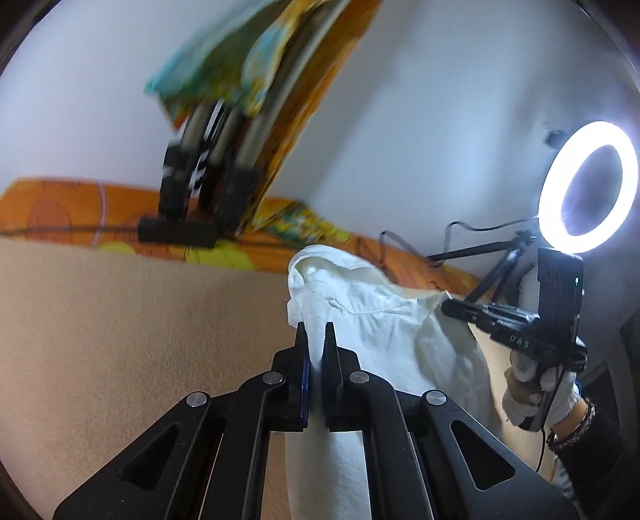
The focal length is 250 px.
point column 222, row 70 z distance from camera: 4.2 inches
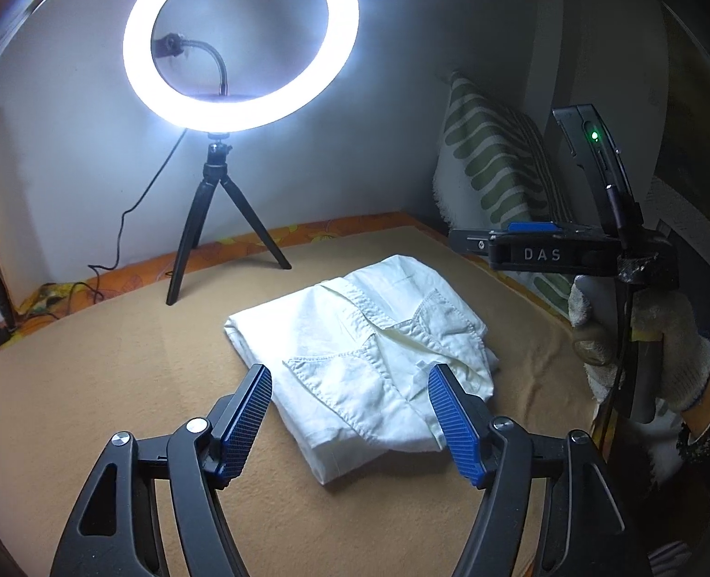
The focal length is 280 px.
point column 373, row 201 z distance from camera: 25.1 inches
